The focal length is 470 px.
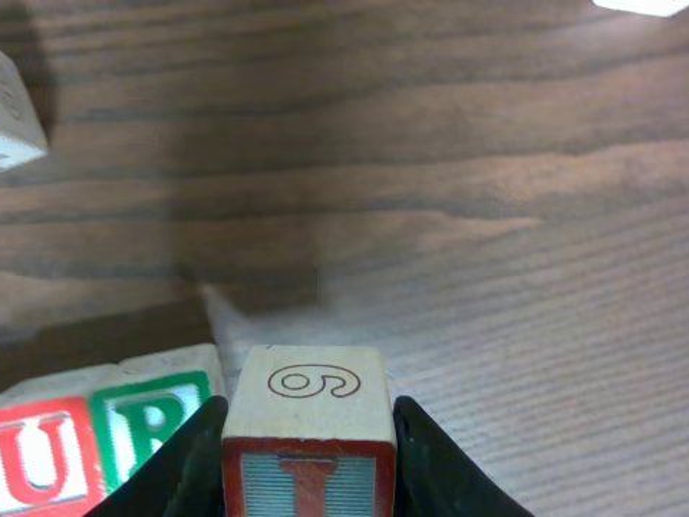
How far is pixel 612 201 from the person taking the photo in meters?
0.168

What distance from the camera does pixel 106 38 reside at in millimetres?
134

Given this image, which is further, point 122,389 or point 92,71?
point 92,71

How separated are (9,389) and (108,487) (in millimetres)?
46

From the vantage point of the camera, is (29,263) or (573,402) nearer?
(29,263)

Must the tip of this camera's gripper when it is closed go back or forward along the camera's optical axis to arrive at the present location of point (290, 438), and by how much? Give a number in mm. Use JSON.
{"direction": "back", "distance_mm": 20}

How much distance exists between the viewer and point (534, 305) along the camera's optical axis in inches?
6.45

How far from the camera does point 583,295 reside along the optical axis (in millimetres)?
167

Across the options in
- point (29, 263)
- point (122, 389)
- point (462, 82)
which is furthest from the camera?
point (462, 82)

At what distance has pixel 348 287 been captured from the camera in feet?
0.495

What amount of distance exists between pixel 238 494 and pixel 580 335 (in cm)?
13.5

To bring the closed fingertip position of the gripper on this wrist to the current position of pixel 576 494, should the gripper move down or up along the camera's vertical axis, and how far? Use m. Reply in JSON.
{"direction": "down", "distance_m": 0.049}

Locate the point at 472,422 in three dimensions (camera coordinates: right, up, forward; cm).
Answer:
(4.3, -5.5, 16.1)

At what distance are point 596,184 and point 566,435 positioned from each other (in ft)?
0.286

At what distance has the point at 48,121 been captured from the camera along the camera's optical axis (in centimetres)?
13.1

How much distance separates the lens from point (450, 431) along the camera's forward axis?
0.159 metres

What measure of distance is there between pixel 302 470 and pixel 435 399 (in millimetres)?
91

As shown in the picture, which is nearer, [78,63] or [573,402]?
[78,63]

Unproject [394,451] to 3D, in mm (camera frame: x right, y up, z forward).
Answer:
(8, -31, 75)

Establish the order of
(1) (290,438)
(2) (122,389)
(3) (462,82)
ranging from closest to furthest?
(1) (290,438)
(2) (122,389)
(3) (462,82)

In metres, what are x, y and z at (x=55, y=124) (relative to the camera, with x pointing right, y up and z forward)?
(-0.087, 0.040, 0.132)

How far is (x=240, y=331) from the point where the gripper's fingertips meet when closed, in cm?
5.6

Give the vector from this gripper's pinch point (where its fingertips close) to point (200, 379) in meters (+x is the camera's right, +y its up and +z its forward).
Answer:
(-0.027, 0.003, 0.019)

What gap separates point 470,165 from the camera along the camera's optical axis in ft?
0.518

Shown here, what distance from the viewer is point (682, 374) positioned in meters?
0.176

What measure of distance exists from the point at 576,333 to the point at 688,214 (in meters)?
0.059

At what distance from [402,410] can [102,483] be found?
7.8cm
